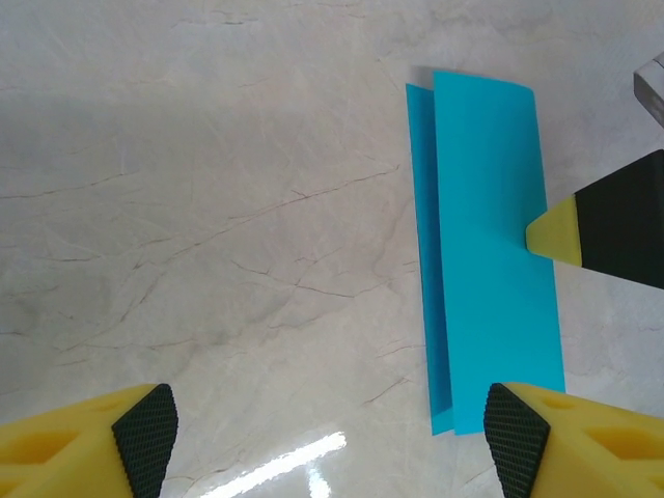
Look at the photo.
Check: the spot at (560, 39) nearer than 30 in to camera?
yes
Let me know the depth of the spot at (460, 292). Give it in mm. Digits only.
215
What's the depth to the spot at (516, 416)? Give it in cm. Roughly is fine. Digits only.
8
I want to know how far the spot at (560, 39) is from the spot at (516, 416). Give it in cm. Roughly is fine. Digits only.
36
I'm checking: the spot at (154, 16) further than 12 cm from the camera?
yes
